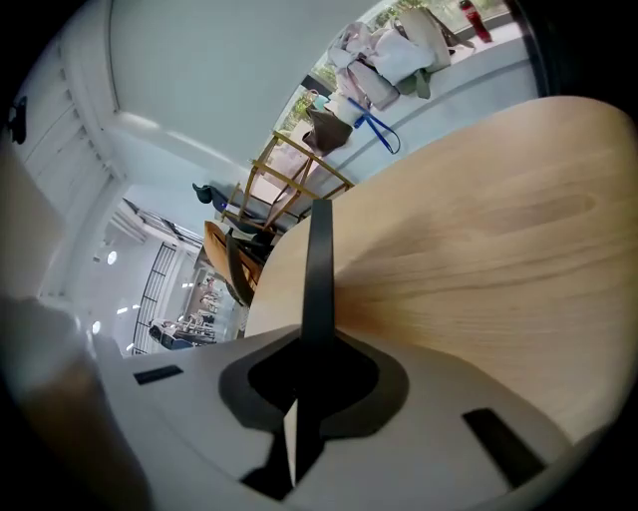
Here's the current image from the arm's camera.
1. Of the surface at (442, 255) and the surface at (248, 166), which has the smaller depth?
surface at (442, 255)
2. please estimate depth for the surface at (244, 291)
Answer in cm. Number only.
63.6
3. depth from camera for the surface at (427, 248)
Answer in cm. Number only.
13.5
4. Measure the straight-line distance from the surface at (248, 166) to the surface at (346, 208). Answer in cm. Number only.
132.7
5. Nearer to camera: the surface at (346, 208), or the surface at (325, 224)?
surface at (325, 224)
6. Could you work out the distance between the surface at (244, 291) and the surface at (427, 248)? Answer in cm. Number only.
70.1
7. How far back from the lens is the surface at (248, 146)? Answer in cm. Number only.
98.3
